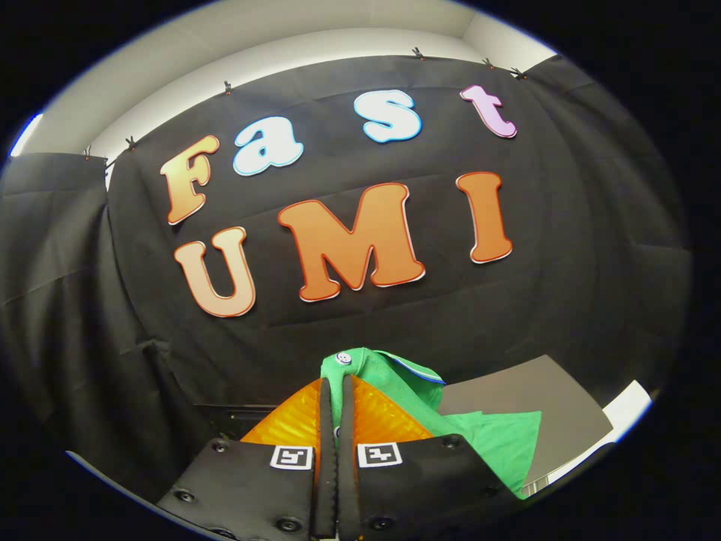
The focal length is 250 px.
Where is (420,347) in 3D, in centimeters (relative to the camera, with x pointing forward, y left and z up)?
(74.9, -20.1, -28.3)

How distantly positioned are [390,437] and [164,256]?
3.287 feet

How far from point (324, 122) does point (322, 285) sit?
0.62 metres

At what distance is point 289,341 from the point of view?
2.463 ft

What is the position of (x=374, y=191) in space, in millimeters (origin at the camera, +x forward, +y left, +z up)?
(685, -44, 265)

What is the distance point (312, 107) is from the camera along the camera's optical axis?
66.8cm

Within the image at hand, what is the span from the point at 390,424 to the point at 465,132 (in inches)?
35.73

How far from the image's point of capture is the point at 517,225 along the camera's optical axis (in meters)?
0.69

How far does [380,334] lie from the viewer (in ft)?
2.44

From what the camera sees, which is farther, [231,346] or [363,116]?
[231,346]

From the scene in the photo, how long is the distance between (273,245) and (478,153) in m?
0.75

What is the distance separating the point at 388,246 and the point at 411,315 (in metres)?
0.25

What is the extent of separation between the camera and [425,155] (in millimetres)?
671

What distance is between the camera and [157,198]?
0.70 m

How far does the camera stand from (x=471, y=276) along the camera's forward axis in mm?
716

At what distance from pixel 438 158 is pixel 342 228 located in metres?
0.40

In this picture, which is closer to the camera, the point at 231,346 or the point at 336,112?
the point at 336,112

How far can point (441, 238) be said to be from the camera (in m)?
0.70

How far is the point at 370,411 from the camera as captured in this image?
0.10m

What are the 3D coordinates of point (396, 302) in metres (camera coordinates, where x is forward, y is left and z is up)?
(0.729, -0.110, -0.109)
